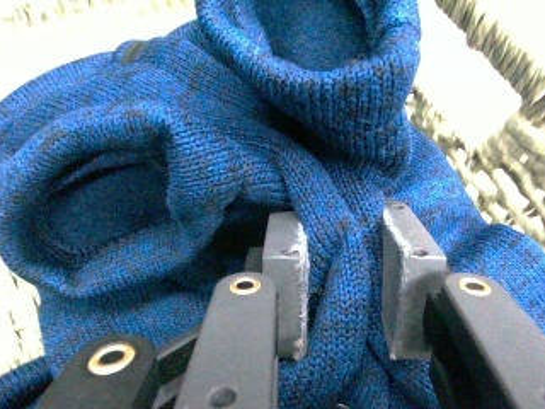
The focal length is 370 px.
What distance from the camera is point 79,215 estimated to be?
0.318 feet

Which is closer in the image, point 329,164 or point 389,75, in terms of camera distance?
point 389,75

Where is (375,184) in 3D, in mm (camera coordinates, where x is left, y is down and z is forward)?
(-31, -6, 107)

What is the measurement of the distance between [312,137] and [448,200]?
56mm

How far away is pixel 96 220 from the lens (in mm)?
98

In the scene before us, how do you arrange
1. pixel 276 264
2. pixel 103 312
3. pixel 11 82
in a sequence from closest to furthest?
pixel 276 264 < pixel 103 312 < pixel 11 82

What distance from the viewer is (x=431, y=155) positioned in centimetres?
13.7

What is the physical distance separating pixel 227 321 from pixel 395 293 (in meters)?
0.040

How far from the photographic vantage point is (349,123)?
0.286 feet

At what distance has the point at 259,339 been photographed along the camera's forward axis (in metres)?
0.059

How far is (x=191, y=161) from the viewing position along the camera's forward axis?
84mm

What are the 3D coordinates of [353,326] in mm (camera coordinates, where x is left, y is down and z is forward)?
(-19, 29, 85)

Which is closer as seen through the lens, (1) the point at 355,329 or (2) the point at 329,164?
(1) the point at 355,329

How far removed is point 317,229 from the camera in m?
0.091

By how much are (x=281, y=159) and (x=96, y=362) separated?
0.059 metres

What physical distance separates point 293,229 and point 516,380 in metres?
0.053

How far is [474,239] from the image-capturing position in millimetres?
113

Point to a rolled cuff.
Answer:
[96,195]
